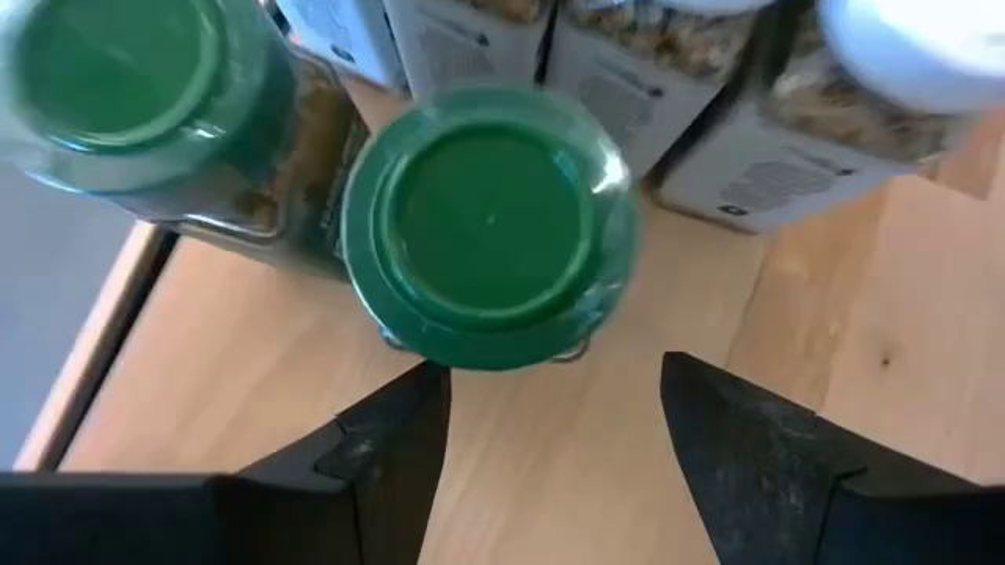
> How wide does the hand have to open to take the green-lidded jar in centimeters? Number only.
4.5
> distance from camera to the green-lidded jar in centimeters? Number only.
7.5
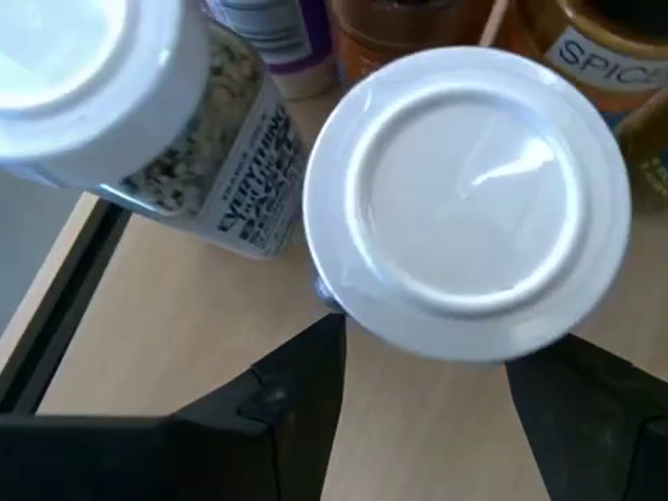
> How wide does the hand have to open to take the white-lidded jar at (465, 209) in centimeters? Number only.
4.3
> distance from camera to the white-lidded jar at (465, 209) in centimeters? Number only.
5.8
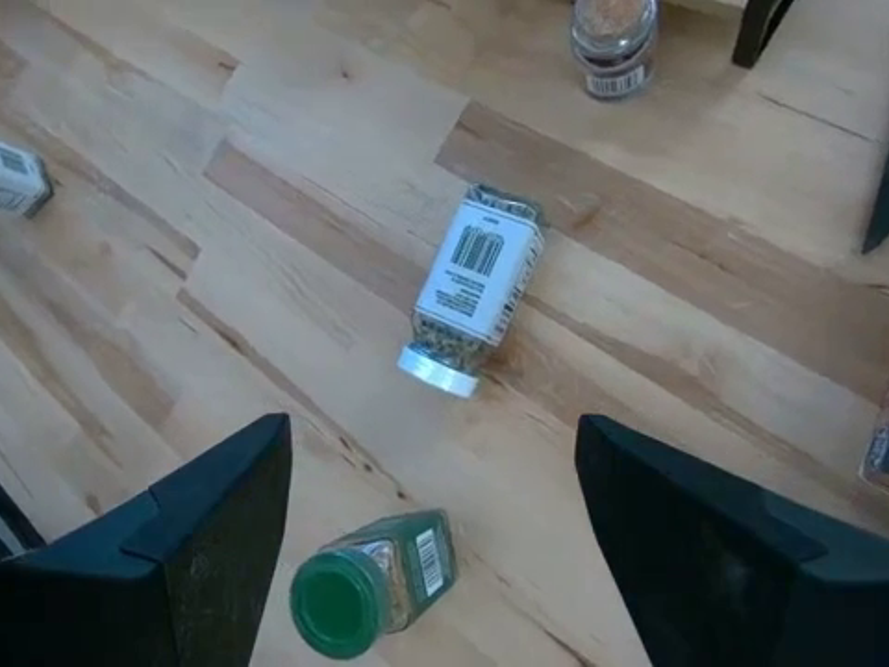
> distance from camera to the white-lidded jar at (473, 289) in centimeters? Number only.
30.8
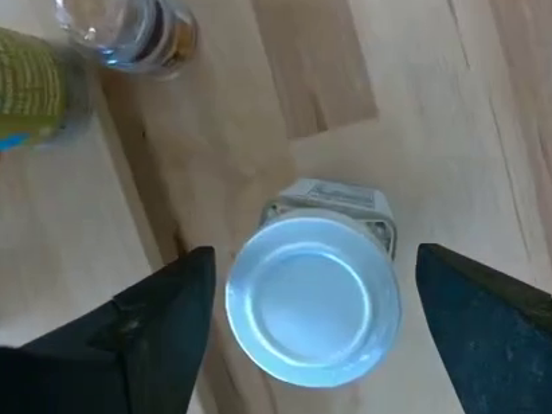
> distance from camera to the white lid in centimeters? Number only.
10.6
